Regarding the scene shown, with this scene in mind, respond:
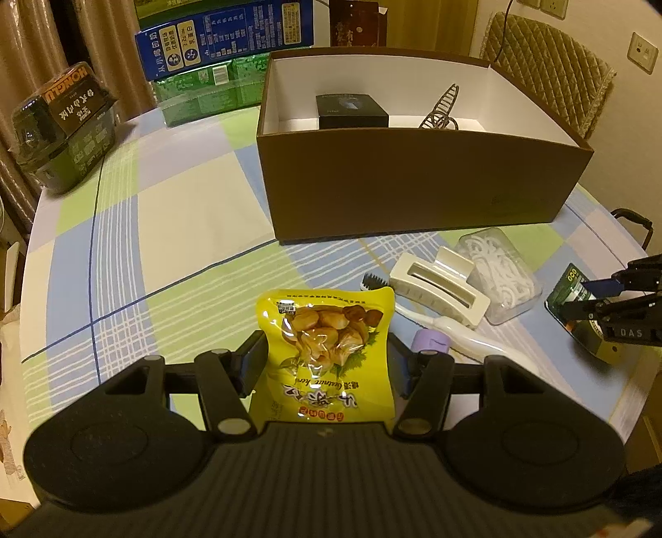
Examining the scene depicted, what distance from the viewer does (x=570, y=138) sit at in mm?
247

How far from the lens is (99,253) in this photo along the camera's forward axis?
29.2 cm

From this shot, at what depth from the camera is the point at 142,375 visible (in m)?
0.08

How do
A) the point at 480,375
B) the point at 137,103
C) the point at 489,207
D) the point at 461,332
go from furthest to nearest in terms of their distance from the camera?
1. the point at 137,103
2. the point at 489,207
3. the point at 461,332
4. the point at 480,375

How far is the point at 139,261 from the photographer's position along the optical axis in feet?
0.94

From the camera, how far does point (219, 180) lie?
14.06 inches

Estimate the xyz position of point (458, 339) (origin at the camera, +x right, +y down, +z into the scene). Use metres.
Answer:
(0.103, 0.059, 0.221)

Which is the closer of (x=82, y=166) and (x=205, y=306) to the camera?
(x=205, y=306)

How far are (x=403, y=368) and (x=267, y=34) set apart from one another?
0.49 metres

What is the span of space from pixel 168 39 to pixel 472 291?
1.686 ft

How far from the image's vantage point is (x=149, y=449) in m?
0.05

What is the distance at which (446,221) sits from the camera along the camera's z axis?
0.30 metres

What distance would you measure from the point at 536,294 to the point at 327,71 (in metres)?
0.38

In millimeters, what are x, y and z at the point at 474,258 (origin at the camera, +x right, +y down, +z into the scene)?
(132, -4, 254)

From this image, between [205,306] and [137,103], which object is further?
[137,103]

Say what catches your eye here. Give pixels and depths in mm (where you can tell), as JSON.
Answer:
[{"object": "dark Honglu package", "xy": [66, 124]}, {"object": "black box", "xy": [352, 110], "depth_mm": 328}, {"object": "yellow chestnut snack pouch", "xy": [325, 331], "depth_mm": 131}, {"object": "brown hair clip", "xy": [443, 108], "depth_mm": 379}, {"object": "brown open box", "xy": [414, 182], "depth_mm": 249}]

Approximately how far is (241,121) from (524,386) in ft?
1.62

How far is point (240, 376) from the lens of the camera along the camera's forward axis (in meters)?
0.10
